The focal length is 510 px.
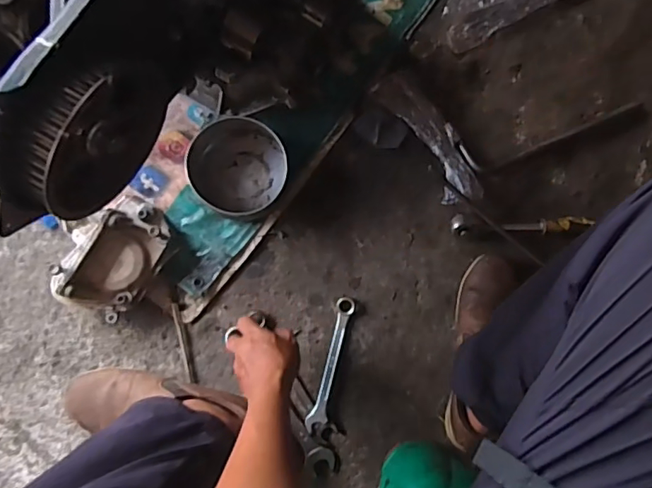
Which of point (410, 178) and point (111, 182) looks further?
point (410, 178)

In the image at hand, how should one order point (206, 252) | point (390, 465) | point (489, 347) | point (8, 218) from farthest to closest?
point (206, 252)
point (390, 465)
point (489, 347)
point (8, 218)

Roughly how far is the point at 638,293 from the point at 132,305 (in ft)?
2.12

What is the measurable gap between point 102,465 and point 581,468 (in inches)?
17.47

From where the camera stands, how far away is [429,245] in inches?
31.33

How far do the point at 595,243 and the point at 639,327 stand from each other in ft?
0.27

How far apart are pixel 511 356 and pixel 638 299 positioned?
0.760 ft

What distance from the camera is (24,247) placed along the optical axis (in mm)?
790

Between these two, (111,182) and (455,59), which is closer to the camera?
(111,182)

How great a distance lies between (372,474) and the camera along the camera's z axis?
76.1cm

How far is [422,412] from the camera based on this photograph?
2.513ft

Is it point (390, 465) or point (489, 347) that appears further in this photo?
point (390, 465)

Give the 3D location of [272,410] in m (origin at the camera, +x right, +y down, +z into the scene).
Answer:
(-0.054, 0.171, 0.530)

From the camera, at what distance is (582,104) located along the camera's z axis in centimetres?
80.2

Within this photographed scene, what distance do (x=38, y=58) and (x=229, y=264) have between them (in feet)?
1.64

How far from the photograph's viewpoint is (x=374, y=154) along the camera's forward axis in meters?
0.81

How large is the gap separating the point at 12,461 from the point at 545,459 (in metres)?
0.71

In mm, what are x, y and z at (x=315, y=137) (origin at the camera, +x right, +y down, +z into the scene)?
(-14, -168, 804)

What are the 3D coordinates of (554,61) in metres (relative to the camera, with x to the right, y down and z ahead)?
(0.382, -0.305, 0.808)

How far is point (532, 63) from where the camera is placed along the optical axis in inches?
32.01

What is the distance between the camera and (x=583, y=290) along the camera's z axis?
0.41 m

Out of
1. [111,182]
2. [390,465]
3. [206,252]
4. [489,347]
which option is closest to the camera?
[111,182]

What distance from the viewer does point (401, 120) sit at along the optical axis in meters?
0.80
